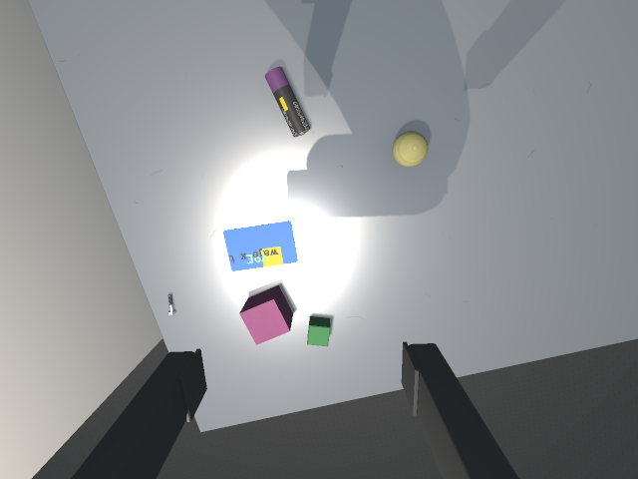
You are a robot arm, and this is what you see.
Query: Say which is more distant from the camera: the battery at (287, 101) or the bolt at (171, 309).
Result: the bolt
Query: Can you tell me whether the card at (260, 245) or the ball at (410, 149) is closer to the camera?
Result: the ball
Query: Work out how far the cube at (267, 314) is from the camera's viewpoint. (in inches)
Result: 14.0 in
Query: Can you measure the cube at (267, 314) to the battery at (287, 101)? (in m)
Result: 0.239 m
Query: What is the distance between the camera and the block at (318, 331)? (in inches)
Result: 15.0 in
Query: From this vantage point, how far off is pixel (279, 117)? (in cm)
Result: 35.1 cm
